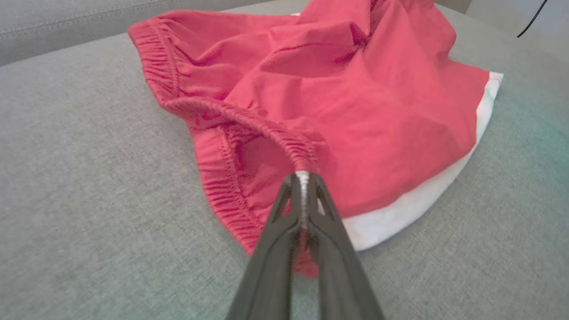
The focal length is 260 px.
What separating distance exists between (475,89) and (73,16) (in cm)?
51.2

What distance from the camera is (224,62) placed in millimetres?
185

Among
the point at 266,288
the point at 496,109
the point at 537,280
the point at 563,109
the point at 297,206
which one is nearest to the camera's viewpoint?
the point at 266,288

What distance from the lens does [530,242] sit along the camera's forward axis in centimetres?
14.3

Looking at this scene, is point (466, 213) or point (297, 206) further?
point (466, 213)

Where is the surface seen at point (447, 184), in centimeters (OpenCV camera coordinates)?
(10.0, 1.5, 15.3)

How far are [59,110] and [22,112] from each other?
22mm

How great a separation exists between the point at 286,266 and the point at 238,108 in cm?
8.5

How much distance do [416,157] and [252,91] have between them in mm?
95

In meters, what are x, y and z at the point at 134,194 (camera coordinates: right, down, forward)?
(-0.074, 0.017, 0.133)

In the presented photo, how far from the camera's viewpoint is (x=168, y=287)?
10.8 centimetres

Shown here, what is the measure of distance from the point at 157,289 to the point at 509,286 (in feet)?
0.56

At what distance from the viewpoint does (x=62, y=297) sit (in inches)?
4.06

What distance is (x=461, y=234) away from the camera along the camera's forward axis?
0.452ft

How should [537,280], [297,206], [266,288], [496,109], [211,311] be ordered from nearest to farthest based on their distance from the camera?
[266,288], [297,206], [211,311], [537,280], [496,109]

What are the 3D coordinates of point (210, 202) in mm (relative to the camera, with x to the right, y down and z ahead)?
(-34, 20, 124)

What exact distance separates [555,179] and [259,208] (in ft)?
0.75

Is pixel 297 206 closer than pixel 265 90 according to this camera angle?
Yes

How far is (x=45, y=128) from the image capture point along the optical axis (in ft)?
0.53

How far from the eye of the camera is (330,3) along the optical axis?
215 millimetres

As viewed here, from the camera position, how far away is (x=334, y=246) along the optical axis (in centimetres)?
7.1

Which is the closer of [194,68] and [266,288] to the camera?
[266,288]

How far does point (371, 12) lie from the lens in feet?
0.72
